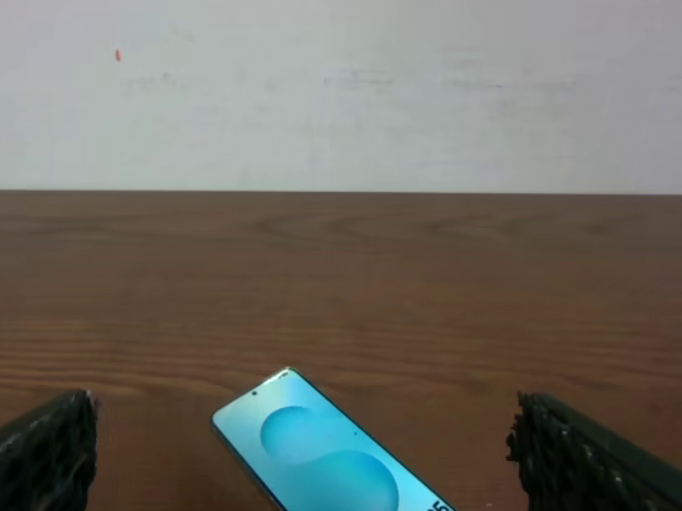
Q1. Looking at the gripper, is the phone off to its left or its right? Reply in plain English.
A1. Right, as far as I can tell.

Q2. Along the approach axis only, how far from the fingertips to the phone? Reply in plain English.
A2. The phone: 10.9 centimeters.

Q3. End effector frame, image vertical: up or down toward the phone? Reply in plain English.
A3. Move down in the image.

